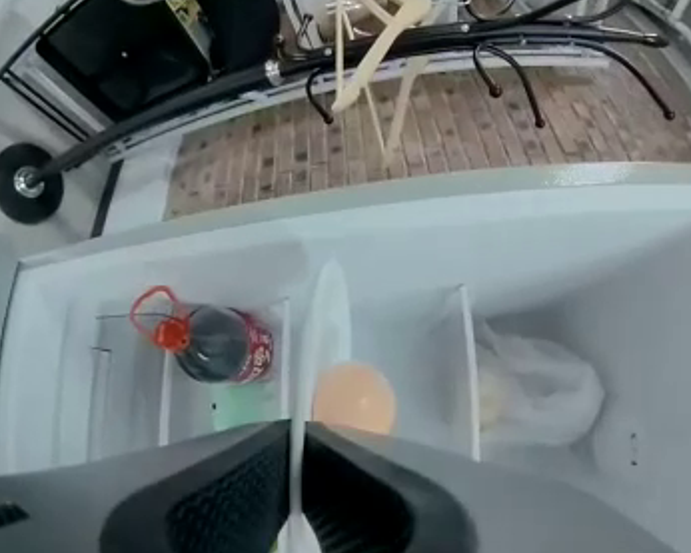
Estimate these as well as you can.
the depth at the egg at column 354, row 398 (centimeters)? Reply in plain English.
Depth: 13.5 cm.

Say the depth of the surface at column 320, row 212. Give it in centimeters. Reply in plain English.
About 21.6 cm from the camera.

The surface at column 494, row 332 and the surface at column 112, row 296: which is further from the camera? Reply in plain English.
I think the surface at column 494, row 332.

